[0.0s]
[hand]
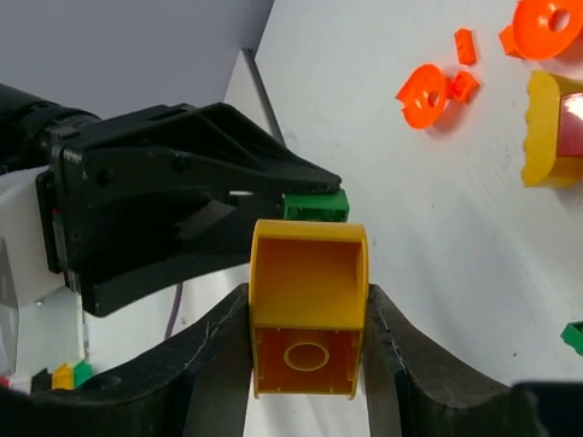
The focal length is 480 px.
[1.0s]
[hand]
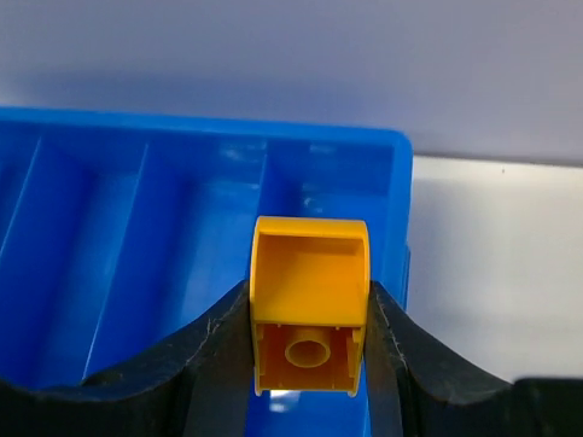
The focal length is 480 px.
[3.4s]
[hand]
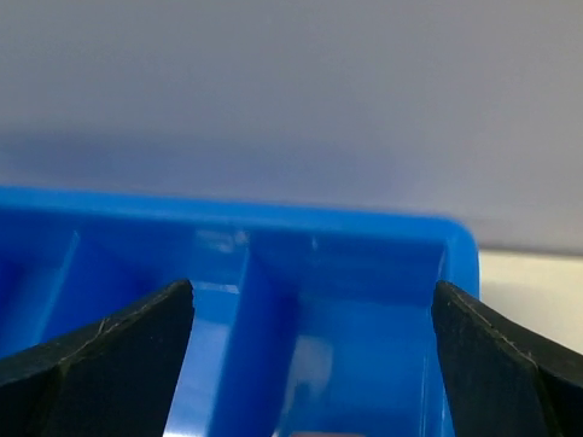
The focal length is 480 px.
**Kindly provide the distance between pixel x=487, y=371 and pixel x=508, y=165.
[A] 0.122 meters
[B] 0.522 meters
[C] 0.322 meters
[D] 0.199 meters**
[A]

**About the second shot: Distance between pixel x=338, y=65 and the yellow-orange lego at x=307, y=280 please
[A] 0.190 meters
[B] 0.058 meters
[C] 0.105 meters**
[A]

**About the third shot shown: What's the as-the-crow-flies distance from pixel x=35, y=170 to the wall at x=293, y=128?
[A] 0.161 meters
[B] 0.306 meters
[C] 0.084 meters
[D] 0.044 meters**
[A]

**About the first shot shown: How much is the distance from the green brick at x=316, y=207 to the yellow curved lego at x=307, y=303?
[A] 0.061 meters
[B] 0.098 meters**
[B]

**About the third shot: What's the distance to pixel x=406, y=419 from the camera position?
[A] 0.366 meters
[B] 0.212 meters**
[B]

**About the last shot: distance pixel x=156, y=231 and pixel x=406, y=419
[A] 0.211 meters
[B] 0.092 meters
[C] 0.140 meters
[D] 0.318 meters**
[C]

